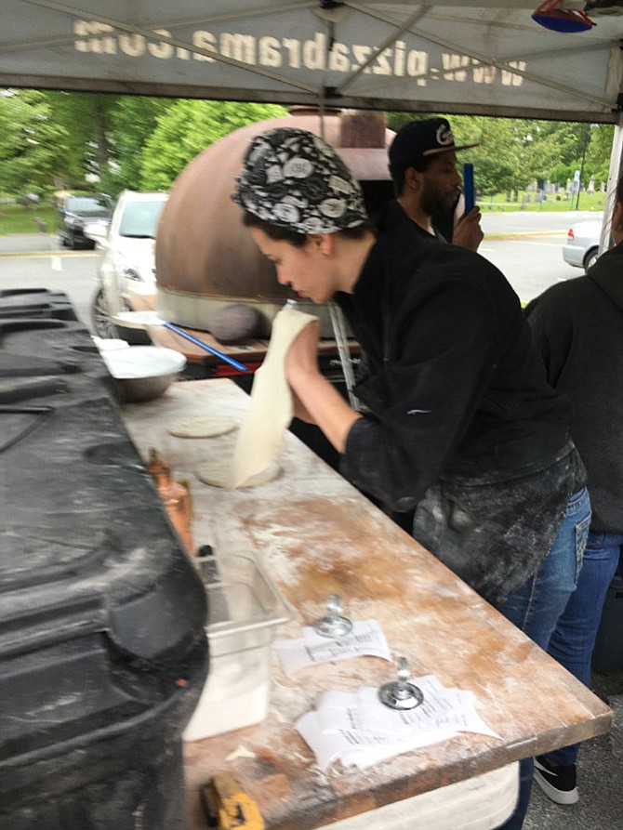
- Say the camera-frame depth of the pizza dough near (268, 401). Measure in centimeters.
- roughly 166.1 cm
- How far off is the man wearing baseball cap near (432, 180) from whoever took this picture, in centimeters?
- roughly 267.5 cm
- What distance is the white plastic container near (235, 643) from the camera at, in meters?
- roughly 1.165 m
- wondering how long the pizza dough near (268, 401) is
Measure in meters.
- roughly 0.311 m
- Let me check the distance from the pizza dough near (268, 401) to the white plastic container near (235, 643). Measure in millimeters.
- roughly 576 mm
